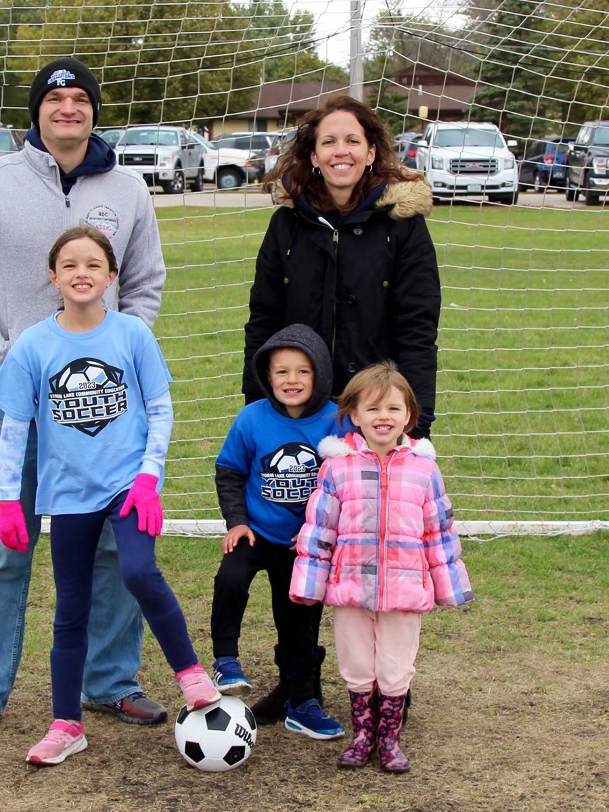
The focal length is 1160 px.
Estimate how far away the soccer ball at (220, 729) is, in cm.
316.2
